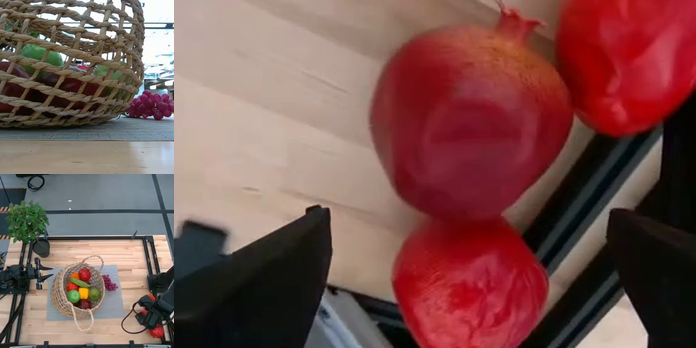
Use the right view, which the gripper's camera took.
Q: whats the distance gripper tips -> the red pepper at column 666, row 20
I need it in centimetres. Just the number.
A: 10.5
